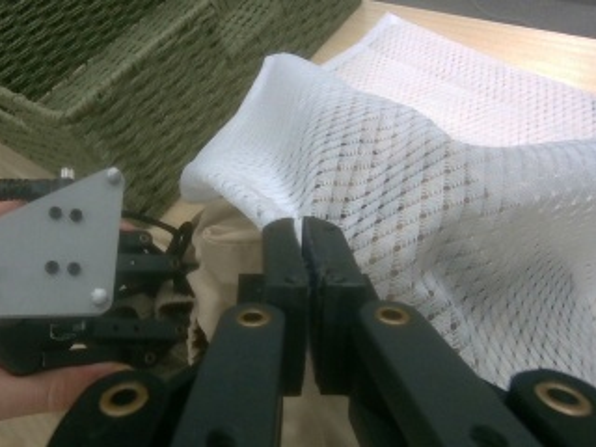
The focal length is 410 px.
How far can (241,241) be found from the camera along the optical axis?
0.479 feet

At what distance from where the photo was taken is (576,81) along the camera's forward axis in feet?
1.19

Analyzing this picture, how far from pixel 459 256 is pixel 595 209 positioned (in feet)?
0.22

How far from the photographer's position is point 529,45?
39.4 cm

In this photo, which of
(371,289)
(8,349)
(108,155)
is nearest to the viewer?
(371,289)

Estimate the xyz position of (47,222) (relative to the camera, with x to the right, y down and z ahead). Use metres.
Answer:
(-0.086, 0.000, 0.131)

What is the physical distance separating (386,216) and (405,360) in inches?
3.33

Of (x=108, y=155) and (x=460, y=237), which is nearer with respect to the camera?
(x=460, y=237)

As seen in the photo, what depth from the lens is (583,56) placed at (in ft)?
1.24

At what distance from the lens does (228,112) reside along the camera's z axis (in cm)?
35.3

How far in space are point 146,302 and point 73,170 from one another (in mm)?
166

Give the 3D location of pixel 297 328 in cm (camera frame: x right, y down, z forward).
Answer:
(0.0, 2.0, 7.9)

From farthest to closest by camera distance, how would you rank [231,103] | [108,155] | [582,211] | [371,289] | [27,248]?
1. [231,103]
2. [108,155]
3. [582,211]
4. [27,248]
5. [371,289]

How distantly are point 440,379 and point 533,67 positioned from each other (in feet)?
1.33

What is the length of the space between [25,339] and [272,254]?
0.13 metres

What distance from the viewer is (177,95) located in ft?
0.98

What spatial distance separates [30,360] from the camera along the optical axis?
15.5cm

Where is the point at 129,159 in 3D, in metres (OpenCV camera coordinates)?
(-0.123, -0.047, 0.286)

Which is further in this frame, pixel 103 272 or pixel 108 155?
pixel 108 155

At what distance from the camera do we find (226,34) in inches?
12.48

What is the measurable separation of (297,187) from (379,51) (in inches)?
12.26

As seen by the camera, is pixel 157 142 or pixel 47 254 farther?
pixel 157 142

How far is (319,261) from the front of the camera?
8.6 cm
